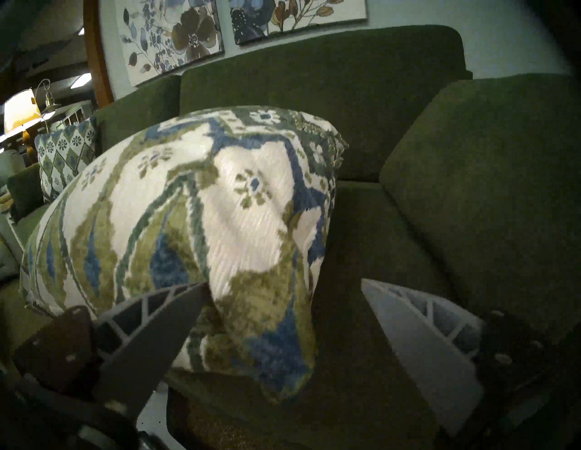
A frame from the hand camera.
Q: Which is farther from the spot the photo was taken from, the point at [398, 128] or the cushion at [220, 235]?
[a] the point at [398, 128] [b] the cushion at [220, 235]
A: [a]
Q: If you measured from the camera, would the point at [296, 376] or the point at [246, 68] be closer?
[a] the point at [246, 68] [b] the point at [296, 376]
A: [b]
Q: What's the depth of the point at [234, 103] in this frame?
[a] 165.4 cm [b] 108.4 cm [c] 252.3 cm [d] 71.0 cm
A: [d]
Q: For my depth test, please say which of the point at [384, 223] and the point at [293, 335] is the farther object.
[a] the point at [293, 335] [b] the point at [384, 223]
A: [b]
